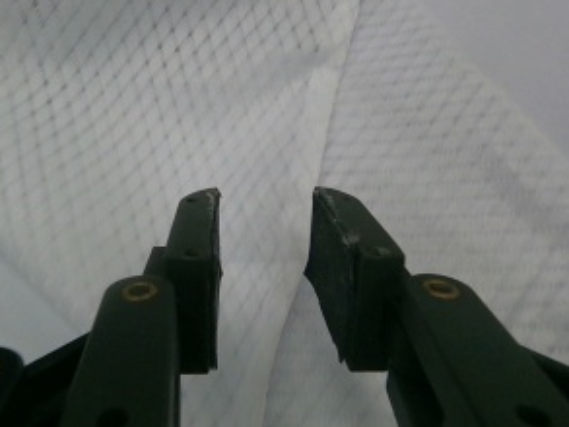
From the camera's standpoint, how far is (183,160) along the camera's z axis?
14.2 centimetres

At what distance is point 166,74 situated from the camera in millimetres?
157

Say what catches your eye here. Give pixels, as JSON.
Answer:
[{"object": "mesh", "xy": [259, 125]}]

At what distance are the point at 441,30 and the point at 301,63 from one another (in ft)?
0.182

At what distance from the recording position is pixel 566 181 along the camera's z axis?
142 millimetres

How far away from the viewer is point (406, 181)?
146mm

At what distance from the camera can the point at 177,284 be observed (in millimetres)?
71

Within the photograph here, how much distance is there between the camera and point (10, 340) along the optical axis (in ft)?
0.440

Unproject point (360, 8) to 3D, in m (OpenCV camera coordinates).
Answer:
(0.031, -0.084, 0.176)

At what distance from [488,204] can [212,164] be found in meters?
0.090

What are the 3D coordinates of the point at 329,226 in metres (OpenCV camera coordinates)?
(0.009, 0.003, 0.091)

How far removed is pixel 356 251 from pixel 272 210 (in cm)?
5.1

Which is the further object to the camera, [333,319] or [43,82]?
[43,82]

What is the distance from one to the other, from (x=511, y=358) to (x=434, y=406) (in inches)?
0.50

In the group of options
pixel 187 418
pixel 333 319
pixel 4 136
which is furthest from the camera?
pixel 4 136

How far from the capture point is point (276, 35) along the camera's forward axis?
0.165 meters

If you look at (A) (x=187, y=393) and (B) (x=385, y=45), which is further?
(B) (x=385, y=45)

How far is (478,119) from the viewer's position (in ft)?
0.502
